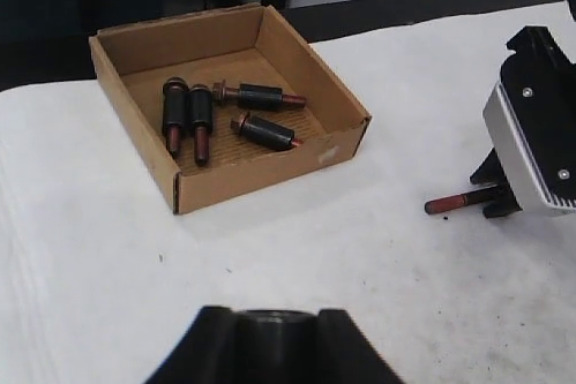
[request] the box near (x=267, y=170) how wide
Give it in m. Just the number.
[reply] 0.160
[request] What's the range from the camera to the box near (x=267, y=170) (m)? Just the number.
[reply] 0.384
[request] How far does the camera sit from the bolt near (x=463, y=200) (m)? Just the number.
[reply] 0.411
